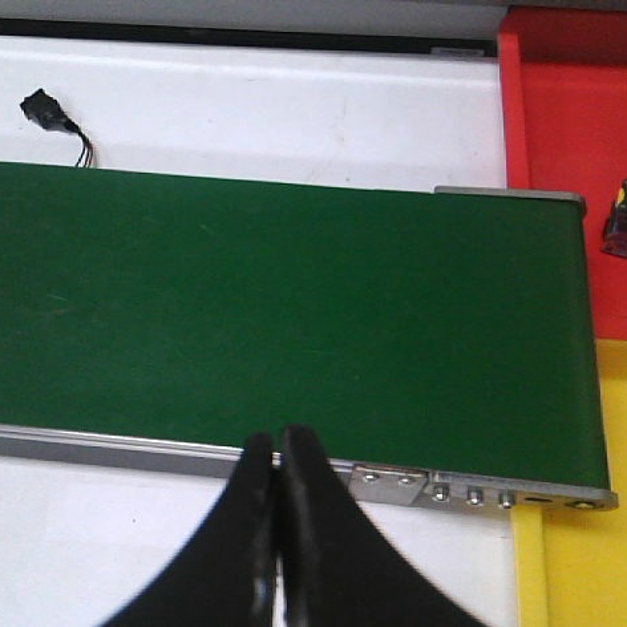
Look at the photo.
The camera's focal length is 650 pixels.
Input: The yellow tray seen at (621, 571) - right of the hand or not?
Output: Yes.
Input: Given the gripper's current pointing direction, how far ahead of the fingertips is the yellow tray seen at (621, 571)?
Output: 6.4 in or so.
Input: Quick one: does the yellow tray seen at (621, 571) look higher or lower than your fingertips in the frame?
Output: The yellow tray seen at (621, 571) is lower in the frame.
